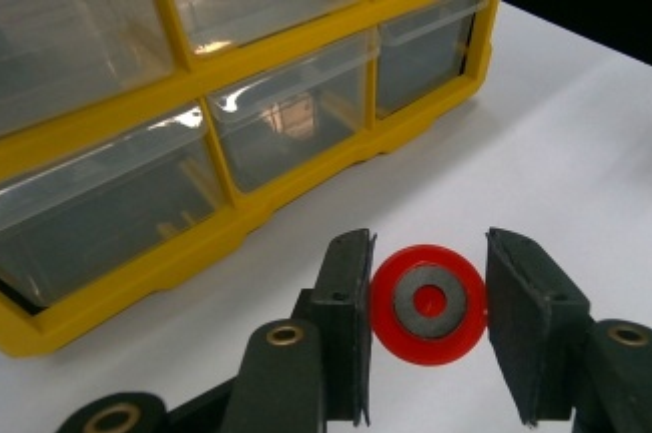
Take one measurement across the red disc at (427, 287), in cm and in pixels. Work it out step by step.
Physical size ~ 2.4 cm
Endpoints: (427, 245), (427, 363)
Size in the image = 363 - 245 = 118 px
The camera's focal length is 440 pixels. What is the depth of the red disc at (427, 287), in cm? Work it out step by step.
Distance from the camera = focal length * physical size / size in the image = 440 * 2.4 / 118 = 8.9 cm
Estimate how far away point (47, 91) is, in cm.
17.1
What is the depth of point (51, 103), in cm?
17.4
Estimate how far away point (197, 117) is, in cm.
21.5
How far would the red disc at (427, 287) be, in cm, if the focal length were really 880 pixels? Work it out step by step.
Distance from the camera = focal length * physical size / size in the image = 880 * 2.4 / 118 = 17.9 cm
